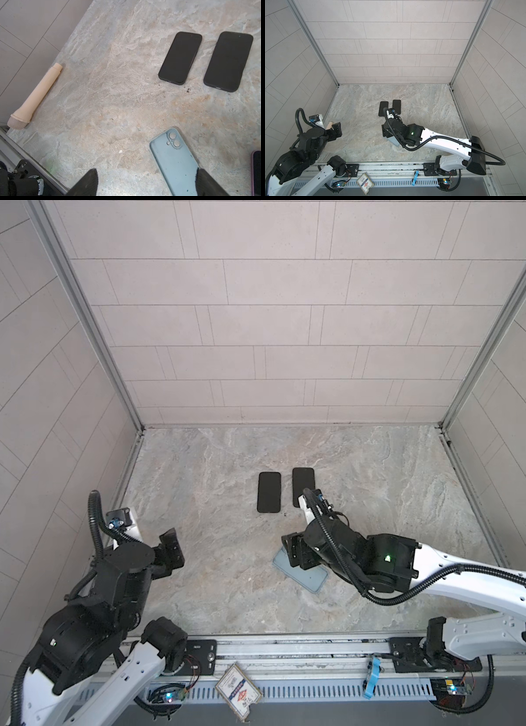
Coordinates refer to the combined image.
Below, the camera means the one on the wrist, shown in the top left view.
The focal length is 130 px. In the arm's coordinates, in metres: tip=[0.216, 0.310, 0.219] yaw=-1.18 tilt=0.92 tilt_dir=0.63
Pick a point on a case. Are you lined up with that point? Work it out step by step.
Case: at (176, 170)
Going straight down, the gripper lands at: (172, 168)
Gap right in the picture: about 0.009 m
Gap up in the picture: about -0.004 m
Picture right, in the arm's axes = (cos(yaw), sin(yaw)) = (cos(-1.18), sin(-1.18)) = (0.381, -0.925)
Picture up, in the arm's axes = (-sin(yaw), cos(yaw)) = (0.925, 0.381)
Move = gap right * picture right + gap up * picture up = 0.009 * (0.381, -0.925) + (-0.004) * (0.925, 0.381) = (0.000, -0.010) m
New position = tip + move = (0.216, 0.310) + (0.000, -0.010) = (0.216, 0.300) m
Length of the move = sqrt(0.000^2 + (-0.010)^2) = 0.010 m
Lined up (within 0.02 m)? 0.010 < 0.02, so yes
